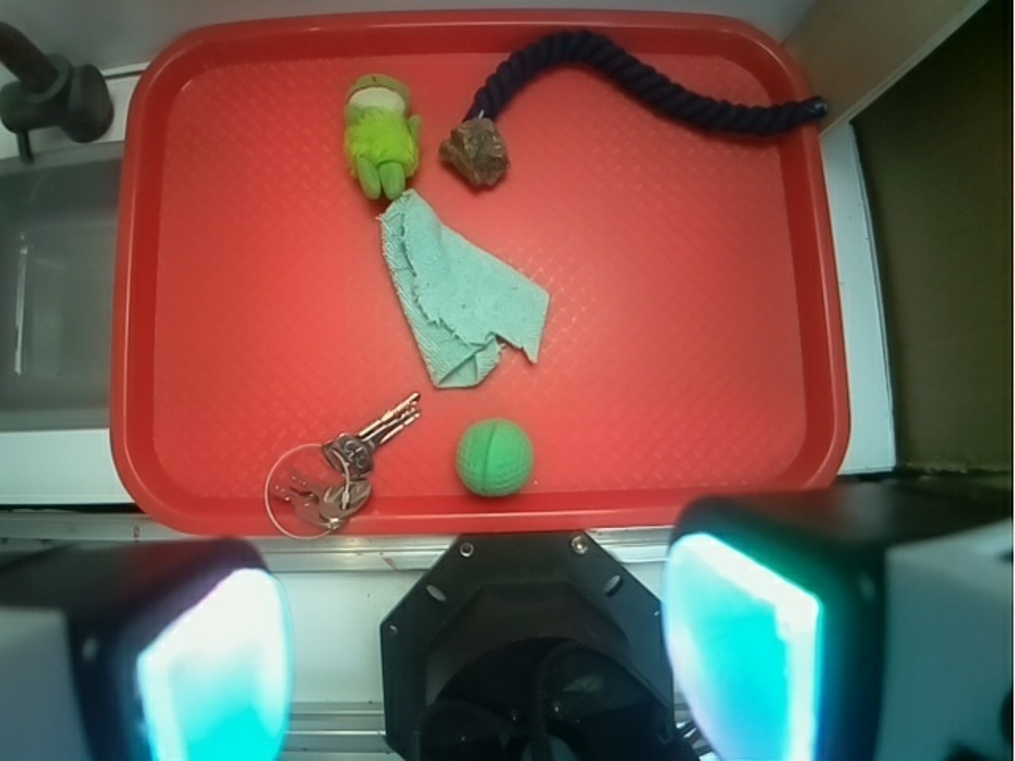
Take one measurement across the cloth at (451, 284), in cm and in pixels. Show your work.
True size ~ 6.0 cm
Edges: (401, 304), (504, 263)
Apparent size = sqrt((504 - 401)**2 + (304 - 263)**2) = 111 px
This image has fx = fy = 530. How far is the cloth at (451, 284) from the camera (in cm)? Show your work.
Depth = focal length * true size / apparent size = 530 * 6.0 / 111 = 28.6 cm
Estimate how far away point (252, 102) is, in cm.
29.9
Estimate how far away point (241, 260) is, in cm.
29.1
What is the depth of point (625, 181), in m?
0.301
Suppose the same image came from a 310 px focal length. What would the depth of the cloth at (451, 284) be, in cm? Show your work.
Depth = focal length * true size / apparent size = 310 * 6.0 / 111 = 16.8 cm
